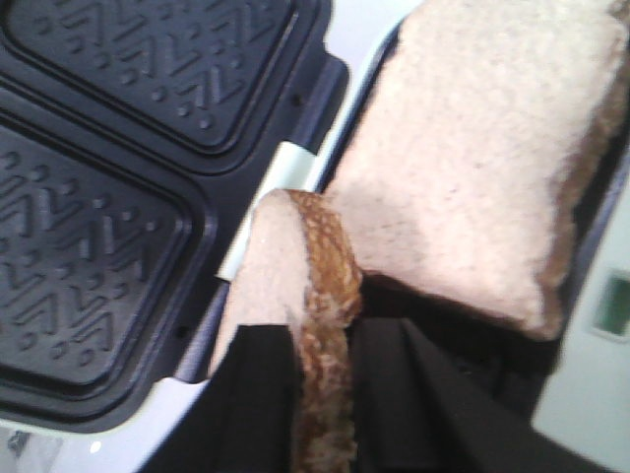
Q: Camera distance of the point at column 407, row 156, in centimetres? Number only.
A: 17.9
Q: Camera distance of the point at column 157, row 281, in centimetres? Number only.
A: 23.0
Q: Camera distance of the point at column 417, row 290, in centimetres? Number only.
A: 15.3
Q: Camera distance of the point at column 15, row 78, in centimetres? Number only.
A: 19.3
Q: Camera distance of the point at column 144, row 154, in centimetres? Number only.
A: 22.2
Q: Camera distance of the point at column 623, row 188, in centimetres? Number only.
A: 13.6
